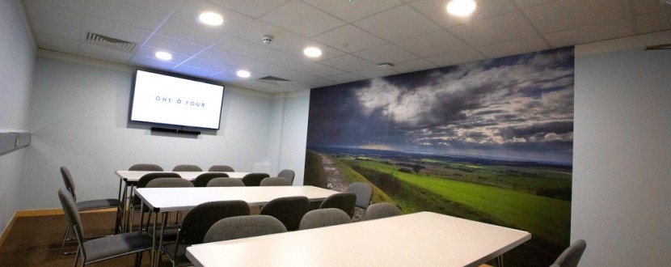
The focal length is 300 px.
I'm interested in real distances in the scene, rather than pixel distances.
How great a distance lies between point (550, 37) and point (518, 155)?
1279mm

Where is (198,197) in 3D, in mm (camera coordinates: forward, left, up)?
(2564, 1188, -557)

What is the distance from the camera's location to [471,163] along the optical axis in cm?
373

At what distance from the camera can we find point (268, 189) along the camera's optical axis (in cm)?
337

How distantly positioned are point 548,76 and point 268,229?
3301 mm

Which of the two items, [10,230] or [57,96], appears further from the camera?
[57,96]

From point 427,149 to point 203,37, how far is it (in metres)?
3.24

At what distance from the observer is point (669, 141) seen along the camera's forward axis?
2561 mm

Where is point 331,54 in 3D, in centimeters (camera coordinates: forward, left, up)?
(384, 6, 102)

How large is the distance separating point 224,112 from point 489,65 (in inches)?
200

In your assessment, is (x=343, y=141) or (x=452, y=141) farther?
(x=343, y=141)

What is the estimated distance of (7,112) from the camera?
2836 millimetres

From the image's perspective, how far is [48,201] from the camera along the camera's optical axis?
14.6ft

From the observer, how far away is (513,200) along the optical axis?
3361 mm

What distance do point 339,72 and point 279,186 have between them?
6.90 feet

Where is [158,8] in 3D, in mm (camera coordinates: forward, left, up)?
(2748, 1641, 1160)

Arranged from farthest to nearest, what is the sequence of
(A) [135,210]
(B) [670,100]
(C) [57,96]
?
(C) [57,96] > (A) [135,210] > (B) [670,100]

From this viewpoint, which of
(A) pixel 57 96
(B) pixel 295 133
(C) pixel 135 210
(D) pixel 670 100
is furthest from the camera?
(B) pixel 295 133

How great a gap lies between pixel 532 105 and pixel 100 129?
6278 millimetres

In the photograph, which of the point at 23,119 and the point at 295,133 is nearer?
the point at 23,119

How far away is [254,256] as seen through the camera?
1.28 m

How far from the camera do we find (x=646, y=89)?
8.81 ft

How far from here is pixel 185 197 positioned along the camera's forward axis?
8.25ft
